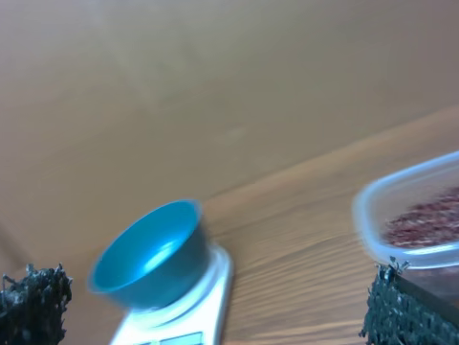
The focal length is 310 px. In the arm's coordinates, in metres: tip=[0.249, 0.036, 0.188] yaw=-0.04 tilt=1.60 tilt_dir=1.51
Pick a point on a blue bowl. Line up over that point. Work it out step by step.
Blue bowl: at (162, 241)
Where the gripper would land: below the image
Offset right in the image ≈ -0.187 m
Offset up in the image ≈ 0.331 m
Image right, in the arm's axes = (cos(yaw), sin(yaw)) = (cos(-0.04), sin(-0.04)) = (0.999, -0.040)
Image up, in the arm's axes = (-sin(yaw), cos(yaw)) = (0.040, 0.999)
Move = offset right × image right + offset up × image up = -0.187 × (0.999, -0.040) + 0.331 × (0.040, 0.999) = (-0.174, 0.338) m
New position = tip + move = (0.249, 0.036) + (-0.174, 0.338) = (0.075, 0.374) m
Length of the move = √((-0.174)² + 0.338²) = 0.380 m
Already lined up (within 0.02 m)? 0.380 ≥ 0.02, so no
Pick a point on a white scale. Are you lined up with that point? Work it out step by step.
White scale: at (185, 324)
Where the gripper would land: below the image
Offset right in the image ≈ -0.149 m
Offset up in the image ≈ 0.188 m
Image right, in the arm's axes = (cos(yaw), sin(yaw)) = (cos(-0.04), sin(-0.04)) = (0.999, -0.040)
Image up, in the arm's axes = (-sin(yaw), cos(yaw)) = (0.040, 0.999)
Move = offset right × image right + offset up × image up = -0.149 × (0.999, -0.040) + 0.188 × (0.040, 0.999) = (-0.141, 0.194) m
New position = tip + move = (0.249, 0.036) + (-0.141, 0.194) = (0.108, 0.230) m
Length of the move = √((-0.141)² + 0.194²) = 0.240 m
Lined up (within 0.02 m)? 0.240 ≥ 0.02, so no
